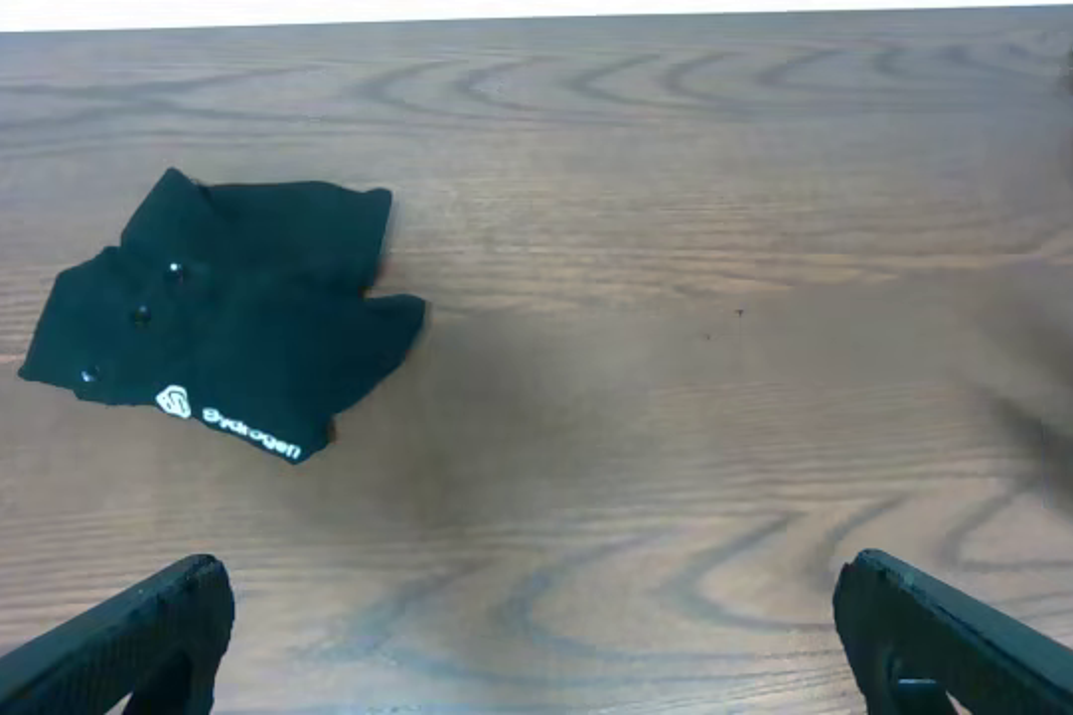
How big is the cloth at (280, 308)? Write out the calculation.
True size: about 21.1 cm
Endpoints: (100, 255), (408, 347)
Size in the image = sqrt((408 - 100)^2 + (347 - 255)^2) = 321 px
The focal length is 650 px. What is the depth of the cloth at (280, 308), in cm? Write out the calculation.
Distance = focal length * true size / size in the image = 650 * 21.1 / 321 = 42.7 cm
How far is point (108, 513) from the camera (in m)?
0.412
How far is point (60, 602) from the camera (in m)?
0.387
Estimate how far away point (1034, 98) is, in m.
0.669
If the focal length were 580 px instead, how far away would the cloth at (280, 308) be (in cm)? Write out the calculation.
Distance = focal length * true size / size in the image = 580 * 21.1 / 321 = 38.1 cm
